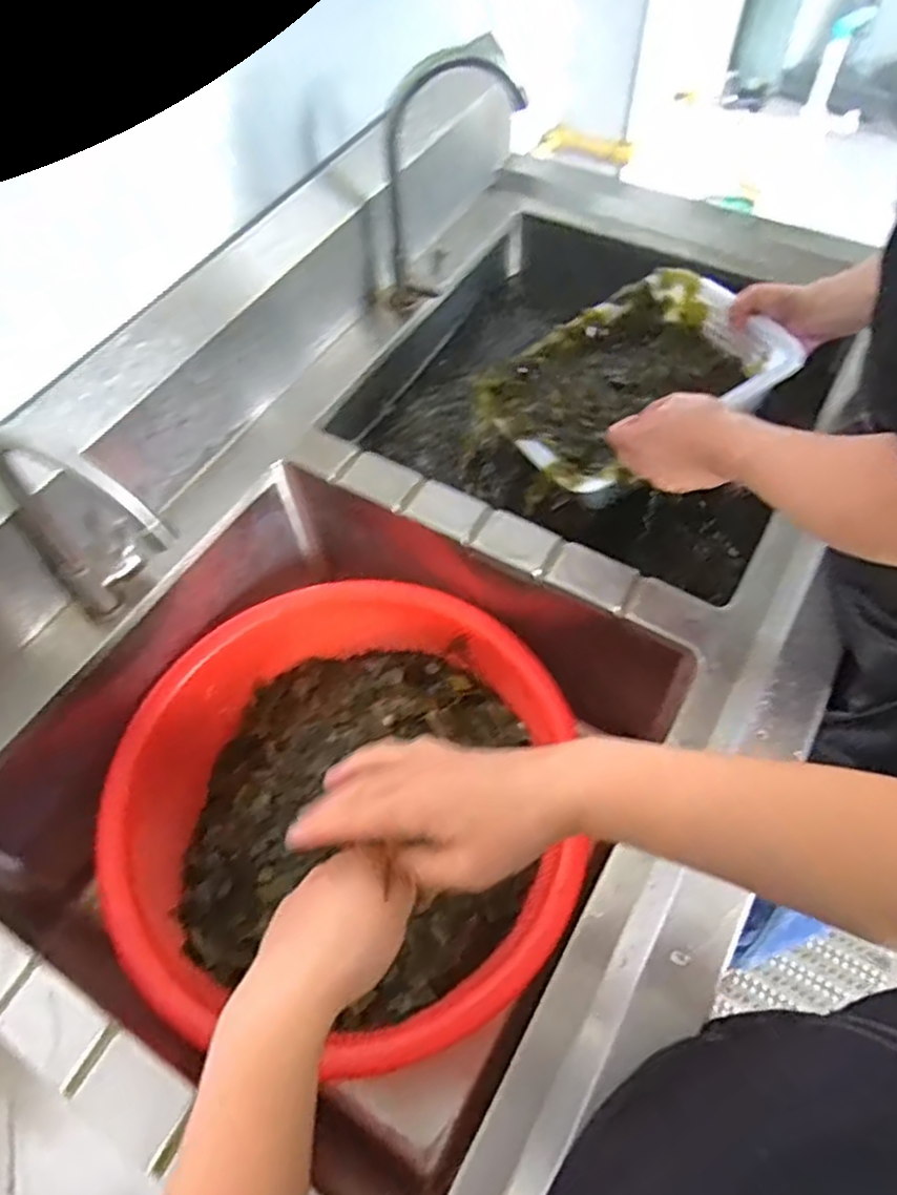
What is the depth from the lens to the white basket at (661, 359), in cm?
81.1
